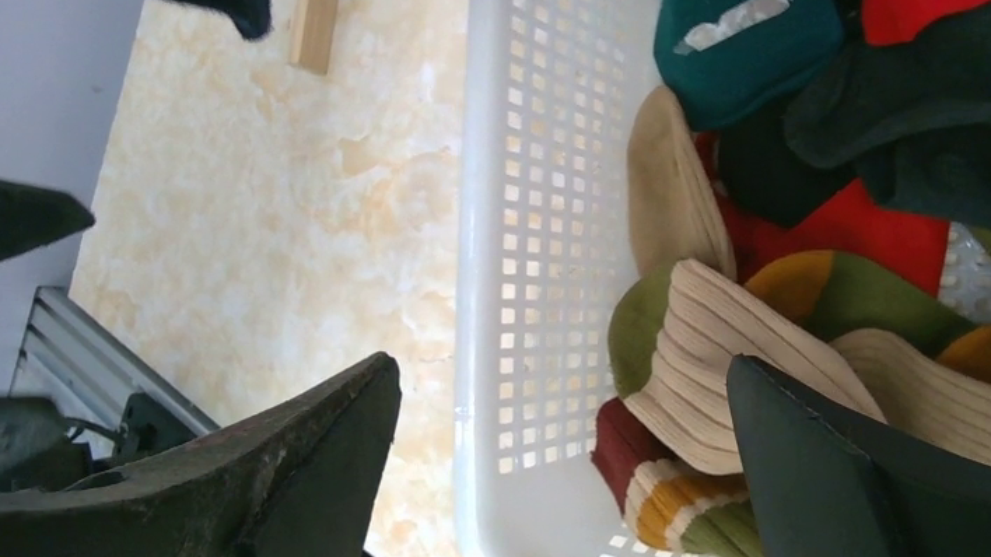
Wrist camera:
The basket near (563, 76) lies roughly 17.5 centimetres from the fingertips.
